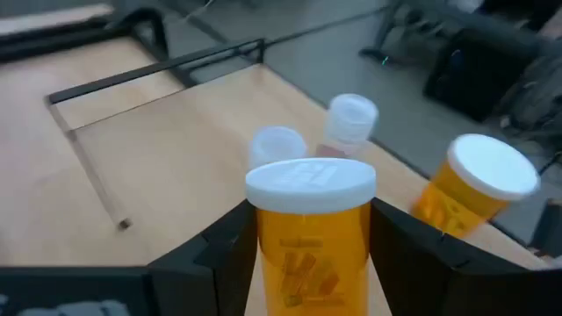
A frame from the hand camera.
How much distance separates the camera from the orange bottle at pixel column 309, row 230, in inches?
3 in
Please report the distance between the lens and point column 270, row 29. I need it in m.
2.64 m
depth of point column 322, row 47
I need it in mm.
2498 mm
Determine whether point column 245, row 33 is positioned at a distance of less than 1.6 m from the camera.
no
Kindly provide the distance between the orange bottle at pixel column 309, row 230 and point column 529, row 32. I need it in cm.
239 cm
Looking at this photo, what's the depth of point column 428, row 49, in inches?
98 in
